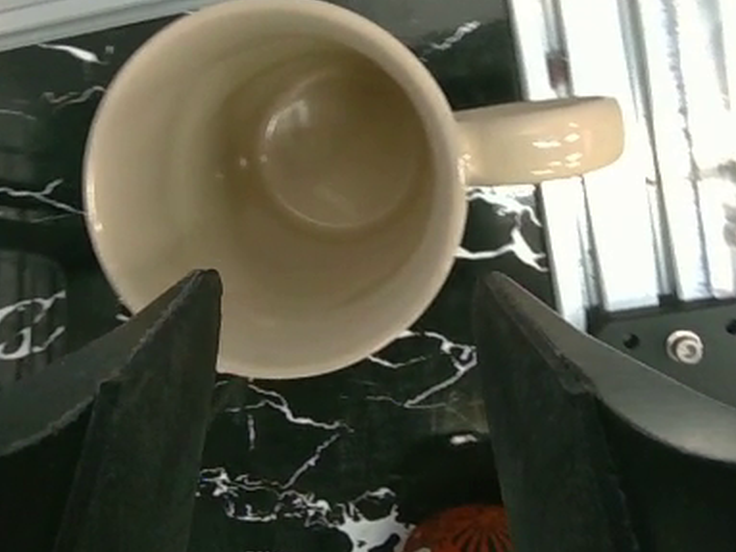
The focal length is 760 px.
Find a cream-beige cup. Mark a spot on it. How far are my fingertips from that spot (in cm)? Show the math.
Where the fingertips would meet: pixel (344, 291), depth ≈ 14.9 cm
Cream-beige cup: pixel (275, 147), depth ≈ 31.1 cm
Forward = object depth - fingertip depth = 31.1 - 14.9 = 16.2 cm
Right of the fingertips ≈ -3.0 cm
Down from the fingertips ≈ -3.8 cm
Total distance = √(forward² + right² + down²) = √(16.2² + (-3.0)² + (-3.8)²) = 16.9 cm
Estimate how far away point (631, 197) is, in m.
0.308
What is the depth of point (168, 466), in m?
0.108
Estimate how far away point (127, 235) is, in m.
0.190
